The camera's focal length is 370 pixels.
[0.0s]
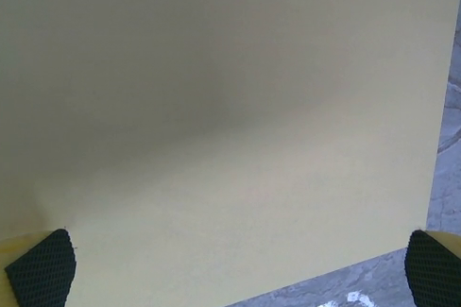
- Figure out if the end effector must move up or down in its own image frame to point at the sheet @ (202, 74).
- up
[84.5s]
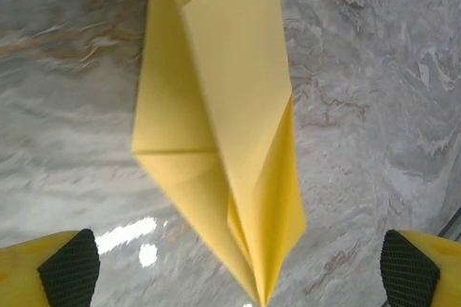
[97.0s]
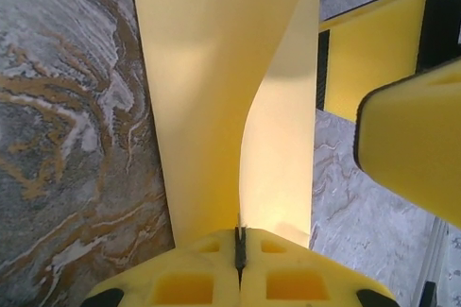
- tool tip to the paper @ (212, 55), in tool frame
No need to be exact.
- 0.01 m left, 0.04 m up, 0.03 m forward
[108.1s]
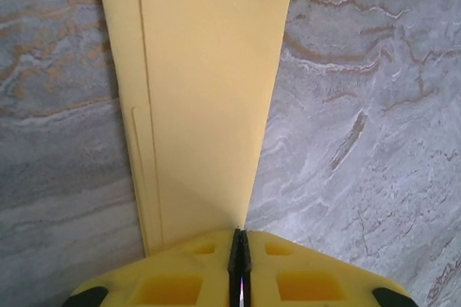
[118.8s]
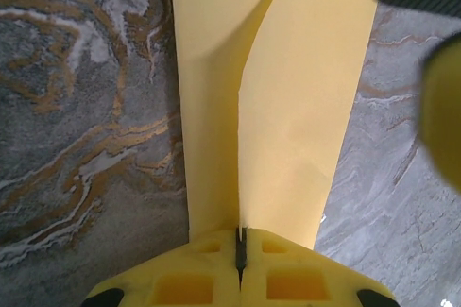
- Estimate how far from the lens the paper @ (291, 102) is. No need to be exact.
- 0.10 m
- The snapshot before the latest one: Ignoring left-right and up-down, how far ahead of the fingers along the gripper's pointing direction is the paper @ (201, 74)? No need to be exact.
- 0.01 m
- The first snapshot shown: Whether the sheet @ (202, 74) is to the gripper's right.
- no
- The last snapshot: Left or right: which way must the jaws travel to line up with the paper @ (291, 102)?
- right
